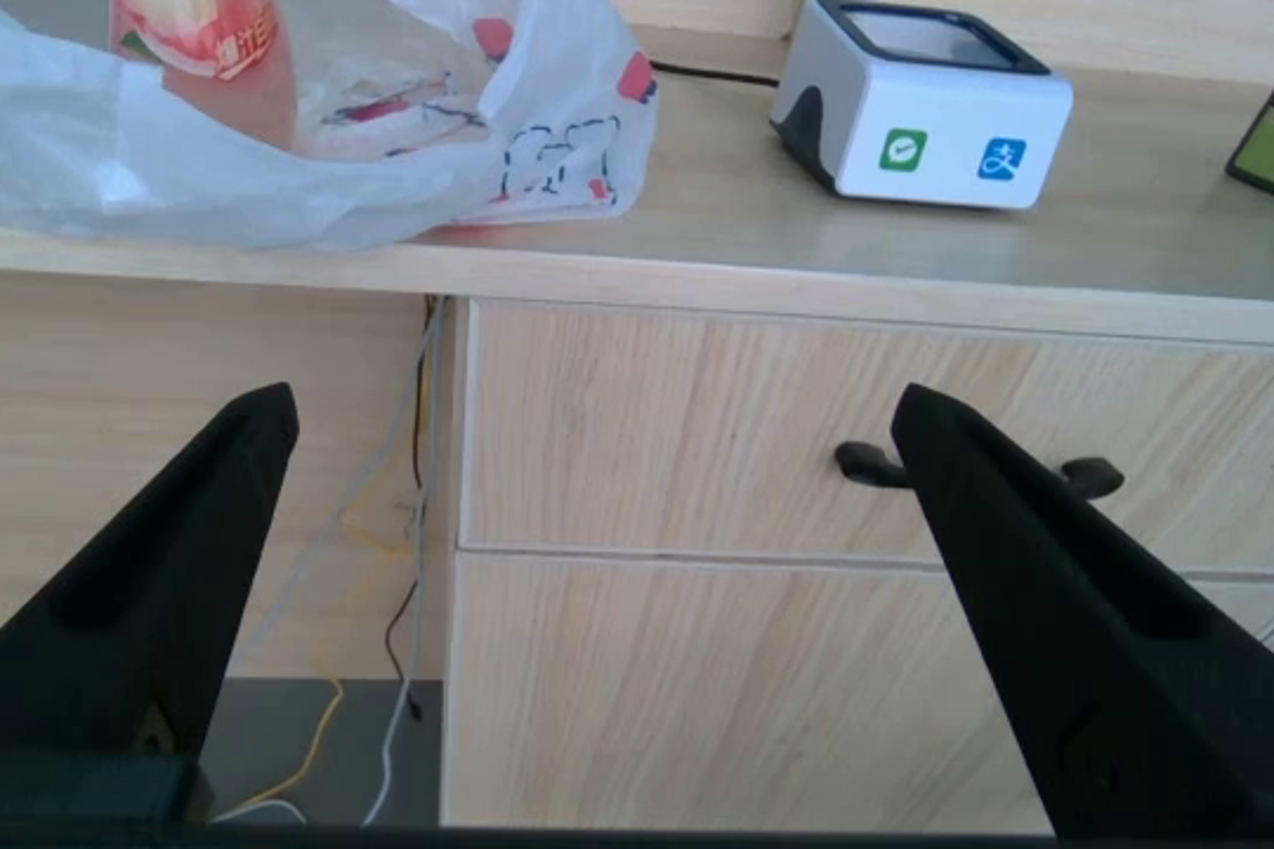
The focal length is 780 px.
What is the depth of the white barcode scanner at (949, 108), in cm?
34.6
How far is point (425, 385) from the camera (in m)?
0.800
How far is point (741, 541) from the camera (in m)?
0.381
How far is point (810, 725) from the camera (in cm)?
48.3
